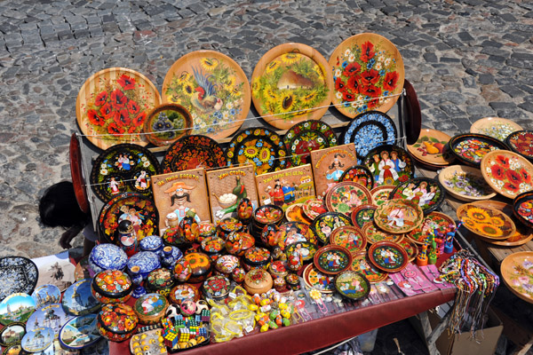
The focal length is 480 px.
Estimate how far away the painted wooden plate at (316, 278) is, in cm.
347.7
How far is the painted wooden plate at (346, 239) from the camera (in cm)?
372.7
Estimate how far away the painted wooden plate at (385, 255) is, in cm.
360.2
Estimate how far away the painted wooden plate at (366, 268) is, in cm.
356.2
